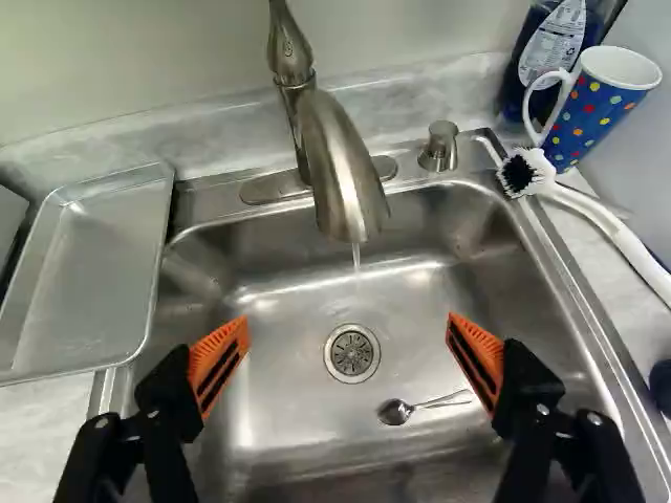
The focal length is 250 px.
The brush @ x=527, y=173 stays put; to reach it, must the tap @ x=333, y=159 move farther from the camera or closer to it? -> farther
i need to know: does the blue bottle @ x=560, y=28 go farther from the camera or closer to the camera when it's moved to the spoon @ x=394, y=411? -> farther
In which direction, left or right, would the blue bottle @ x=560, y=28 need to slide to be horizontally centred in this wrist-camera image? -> left
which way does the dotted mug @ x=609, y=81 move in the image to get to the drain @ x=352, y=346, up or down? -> down
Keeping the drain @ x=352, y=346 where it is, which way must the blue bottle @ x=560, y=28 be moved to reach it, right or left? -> left
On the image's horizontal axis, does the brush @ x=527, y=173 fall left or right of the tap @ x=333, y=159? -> right
